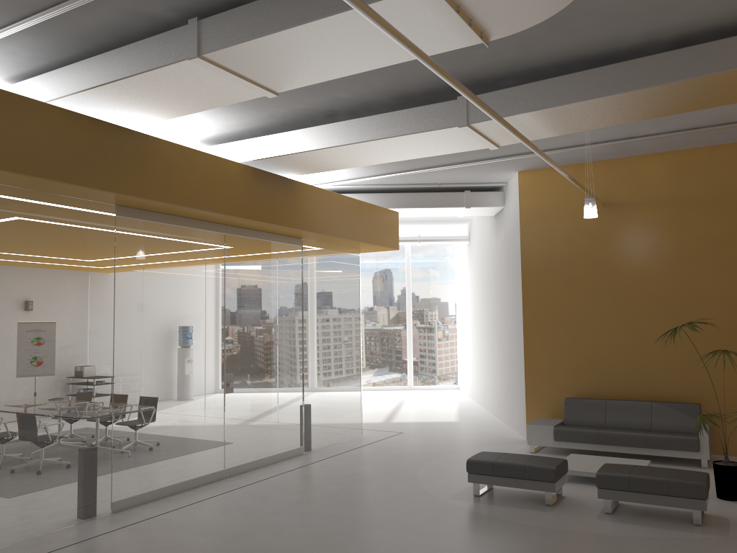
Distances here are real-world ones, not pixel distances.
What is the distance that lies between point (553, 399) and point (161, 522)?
6469mm

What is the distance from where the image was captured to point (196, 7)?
16.8 feet

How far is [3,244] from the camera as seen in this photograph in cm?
586

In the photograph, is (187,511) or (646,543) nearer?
(646,543)

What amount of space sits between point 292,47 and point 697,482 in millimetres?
5381

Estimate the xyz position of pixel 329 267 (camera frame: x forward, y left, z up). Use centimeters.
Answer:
(1054, 64, 15)

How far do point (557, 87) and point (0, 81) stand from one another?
5647 millimetres

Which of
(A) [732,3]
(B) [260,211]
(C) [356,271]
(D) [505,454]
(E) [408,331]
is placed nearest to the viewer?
(A) [732,3]

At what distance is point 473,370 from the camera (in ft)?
52.5

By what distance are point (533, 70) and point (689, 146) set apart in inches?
168

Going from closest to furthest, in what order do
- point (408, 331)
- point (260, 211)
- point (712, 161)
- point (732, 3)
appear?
point (732, 3), point (260, 211), point (712, 161), point (408, 331)

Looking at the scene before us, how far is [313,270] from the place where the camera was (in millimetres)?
10126

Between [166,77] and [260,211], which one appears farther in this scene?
[260,211]

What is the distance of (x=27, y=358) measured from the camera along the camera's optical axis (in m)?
6.01

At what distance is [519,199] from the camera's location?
35.6ft

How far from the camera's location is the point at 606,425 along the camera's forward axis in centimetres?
946

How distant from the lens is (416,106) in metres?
7.00

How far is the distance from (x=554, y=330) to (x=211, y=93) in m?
6.86

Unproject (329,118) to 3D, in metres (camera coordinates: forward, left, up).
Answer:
(7.93, 0.48, 1.96)

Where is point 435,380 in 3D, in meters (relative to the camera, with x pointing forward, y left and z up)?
(18.62, -1.96, -3.03)

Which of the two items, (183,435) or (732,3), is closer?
(732,3)

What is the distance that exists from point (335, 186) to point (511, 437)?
5412mm

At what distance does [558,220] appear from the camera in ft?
34.4
